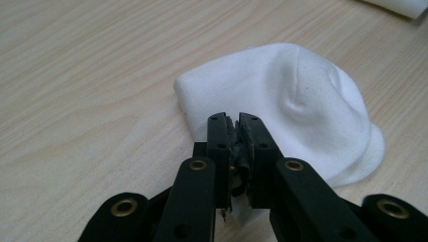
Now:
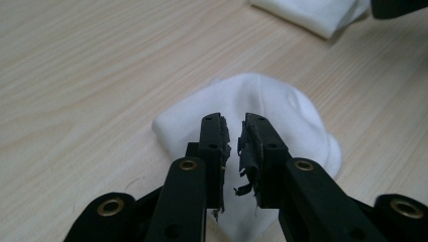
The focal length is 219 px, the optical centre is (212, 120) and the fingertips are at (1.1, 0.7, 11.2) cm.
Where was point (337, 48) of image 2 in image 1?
[424, 29]
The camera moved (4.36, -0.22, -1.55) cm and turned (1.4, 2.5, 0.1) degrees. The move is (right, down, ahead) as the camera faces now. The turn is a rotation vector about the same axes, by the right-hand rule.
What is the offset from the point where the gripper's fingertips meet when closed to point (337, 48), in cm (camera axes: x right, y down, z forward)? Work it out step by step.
Match in image 1: (424, 29)
Lens distortion: small
Without the rotation = (424, 29) rotated by (-1.4, -2.5, -0.1) degrees = (404, 38)
Shift in x = 404 - 337 = 67 px
Pixels from centre = 404 - 212 = 192 px
Depth = (focal length * move right - pixels from centre * move ahead) / shift = (219 * 4.36 - 192 * (-1.55)) / 67 = (954.84 - (-297.6)) / 67 = 1252.44 / 67 = 18.7 cm
Right of the camera = (x - centre x) * depth / focal length = (337 - 212) * 18.7 / 219 = 10.7 cm
Down from the camera = (y - centre y) * depth / focal length = (48 - 120) * 18.7 / 219 = -6.1 cm
Offset = (right, down, depth) - fingertips = (10.7, -6.1, 18.7) - (1.1, 0.7, 11.2) = (9.6, -6.8, 7.5) cm
Would closing now pinch that exact spot? no
